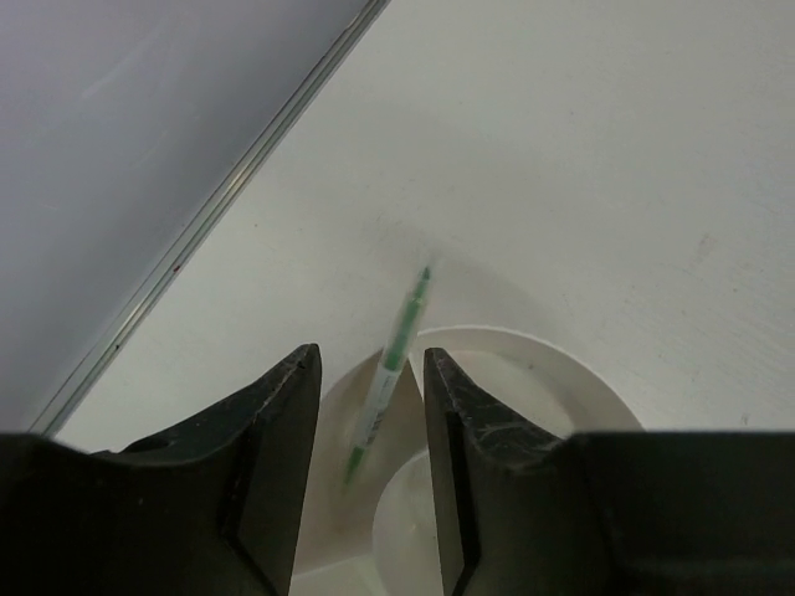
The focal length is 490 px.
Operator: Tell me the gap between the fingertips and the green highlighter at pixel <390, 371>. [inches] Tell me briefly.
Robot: The distance separating the green highlighter at pixel <390, 371> from the fingertips is 1.7 inches.
